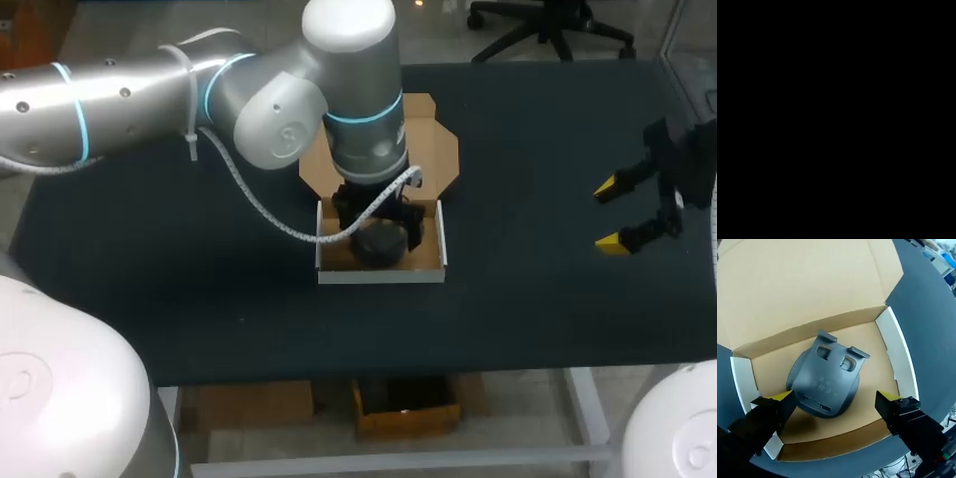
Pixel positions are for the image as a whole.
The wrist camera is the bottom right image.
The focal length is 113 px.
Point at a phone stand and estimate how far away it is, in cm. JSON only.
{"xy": [825, 384], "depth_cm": 12.7}
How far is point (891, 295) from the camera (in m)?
0.169
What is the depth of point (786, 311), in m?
0.096
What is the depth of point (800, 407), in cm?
13.2
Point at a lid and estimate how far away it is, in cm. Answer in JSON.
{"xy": [793, 281], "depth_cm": 8.6}
